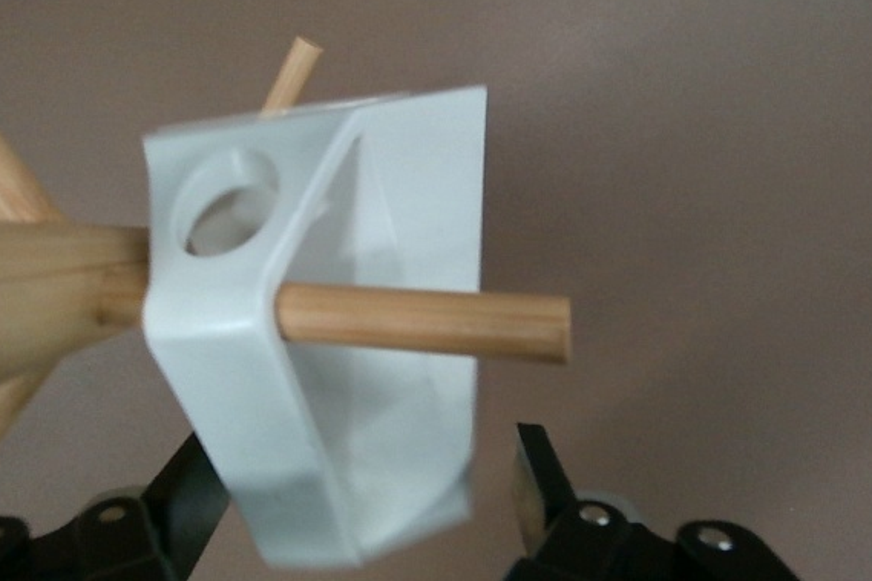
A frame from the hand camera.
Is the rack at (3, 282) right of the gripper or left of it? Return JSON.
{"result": "left"}
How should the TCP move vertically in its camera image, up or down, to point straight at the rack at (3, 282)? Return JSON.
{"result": "up"}
